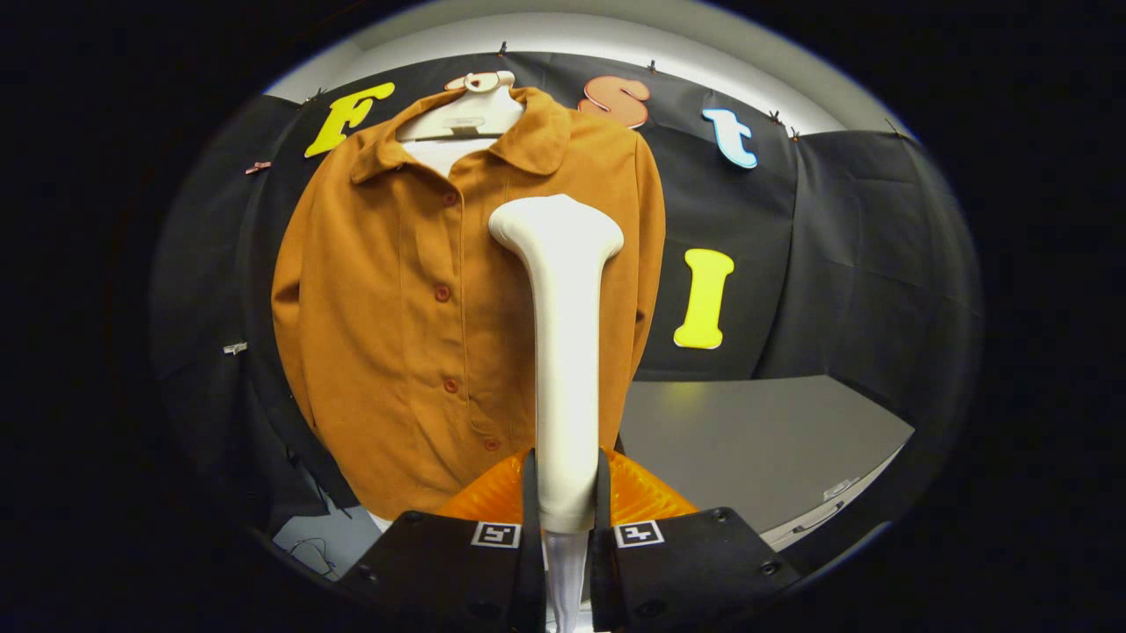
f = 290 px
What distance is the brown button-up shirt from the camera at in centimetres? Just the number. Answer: 24.5
